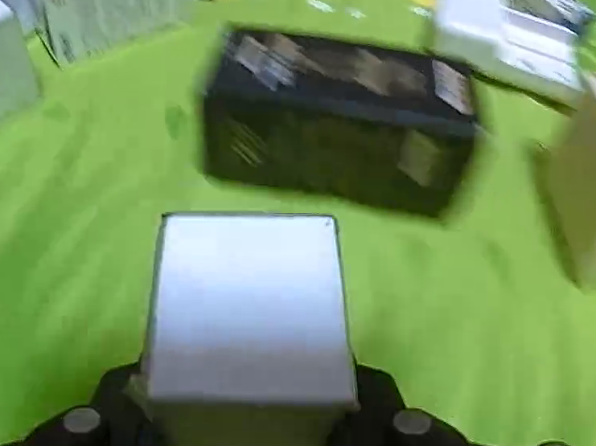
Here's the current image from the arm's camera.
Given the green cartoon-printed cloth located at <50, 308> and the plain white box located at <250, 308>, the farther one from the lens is the green cartoon-printed cloth.
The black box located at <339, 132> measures 4.8 cm across.
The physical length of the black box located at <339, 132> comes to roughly 7.7 cm.
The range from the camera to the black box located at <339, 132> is 13.5 cm.
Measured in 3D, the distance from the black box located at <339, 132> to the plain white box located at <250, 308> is 6.7 cm.
